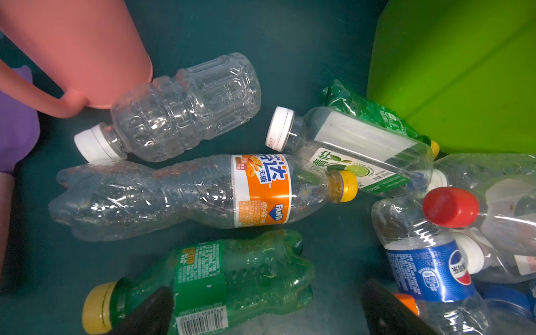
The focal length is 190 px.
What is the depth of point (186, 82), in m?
0.16
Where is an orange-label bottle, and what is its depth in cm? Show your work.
Location: (261, 172)
Edges: (233, 191), (291, 187)
Size in pixels = sqrt((291 - 233)^2 + (191 - 187)^2) = 58 px
Physical size ≈ 4.6 cm
Distance from the camera = focal length * physical size / size in pixels = 190 * 4.6 / 58 = 15.1 cm
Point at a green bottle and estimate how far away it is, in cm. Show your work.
Location: (233, 280)
Edges: (82, 311), (314, 269)
Size in pixels = sqrt((314 - 82)^2 + (311 - 269)^2) = 236 px
Physical size ≈ 15.8 cm
Distance from the camera = focal length * physical size / size in pixels = 190 * 15.8 / 236 = 12.7 cm
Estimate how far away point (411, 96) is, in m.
0.21
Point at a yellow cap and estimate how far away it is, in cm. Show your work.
Location: (95, 311)
Edges: (83, 306), (109, 308)
Size in pixels = sqrt((109 - 83)^2 + (308 - 306)^2) = 26 px
Physical size ≈ 1.8 cm
Distance from the camera = focal length * physical size / size in pixels = 190 * 1.8 / 26 = 13.2 cm
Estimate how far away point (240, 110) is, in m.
0.18
